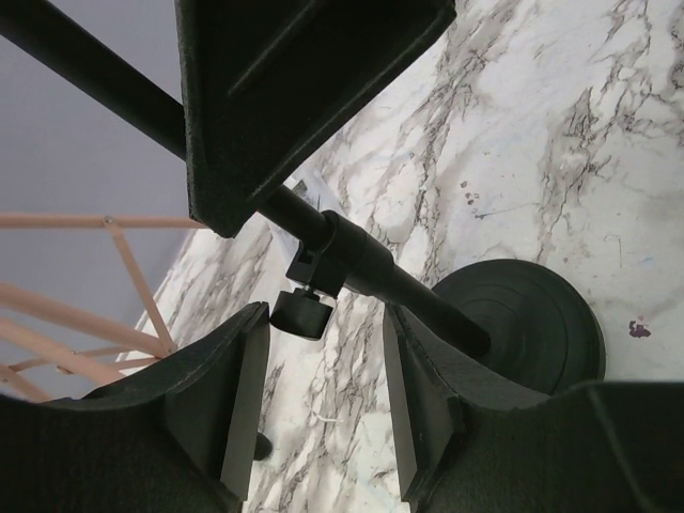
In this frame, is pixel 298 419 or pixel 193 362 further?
pixel 298 419

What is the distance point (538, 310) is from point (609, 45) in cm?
20.0

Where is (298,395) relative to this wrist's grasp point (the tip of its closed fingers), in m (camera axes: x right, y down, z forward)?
(-0.030, 0.086, 0.179)

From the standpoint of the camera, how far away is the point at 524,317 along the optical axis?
0.731 feet

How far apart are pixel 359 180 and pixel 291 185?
10.8cm

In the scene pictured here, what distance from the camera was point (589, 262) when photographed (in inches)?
8.98

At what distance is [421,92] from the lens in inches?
15.83

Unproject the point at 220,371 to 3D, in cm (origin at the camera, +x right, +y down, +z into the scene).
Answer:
(-2.7, 2.3, 8.9)

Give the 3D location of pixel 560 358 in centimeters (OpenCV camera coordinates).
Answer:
(10.6, 4.8, 20.5)

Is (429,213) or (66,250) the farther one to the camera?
(66,250)

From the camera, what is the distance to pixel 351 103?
103mm

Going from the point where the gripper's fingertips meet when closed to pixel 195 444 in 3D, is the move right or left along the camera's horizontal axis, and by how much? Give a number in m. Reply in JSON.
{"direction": "left", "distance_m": 0.020}

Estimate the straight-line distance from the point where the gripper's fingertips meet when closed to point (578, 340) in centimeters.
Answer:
13.5

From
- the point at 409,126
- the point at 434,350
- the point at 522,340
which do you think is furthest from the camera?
the point at 409,126

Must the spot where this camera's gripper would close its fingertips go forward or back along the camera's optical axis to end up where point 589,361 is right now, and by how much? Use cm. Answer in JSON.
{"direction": "forward", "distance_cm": 4.9}

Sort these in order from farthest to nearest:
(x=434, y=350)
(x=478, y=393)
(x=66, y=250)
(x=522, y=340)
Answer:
(x=66, y=250), (x=522, y=340), (x=434, y=350), (x=478, y=393)

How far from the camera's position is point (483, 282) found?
0.249 m

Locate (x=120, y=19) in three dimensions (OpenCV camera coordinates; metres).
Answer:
(-0.303, -0.325, 0.556)

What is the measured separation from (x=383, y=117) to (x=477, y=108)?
11.2cm

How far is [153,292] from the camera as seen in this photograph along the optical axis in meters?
0.634

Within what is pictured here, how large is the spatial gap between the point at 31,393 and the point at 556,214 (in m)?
0.503

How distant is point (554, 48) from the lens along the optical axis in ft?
1.032

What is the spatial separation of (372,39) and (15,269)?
1.983 ft

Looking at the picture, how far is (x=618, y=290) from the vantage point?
8.35 inches

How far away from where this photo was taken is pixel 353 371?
30.3cm

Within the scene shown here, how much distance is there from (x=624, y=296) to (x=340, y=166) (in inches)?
11.67

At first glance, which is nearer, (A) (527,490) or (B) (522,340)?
(A) (527,490)
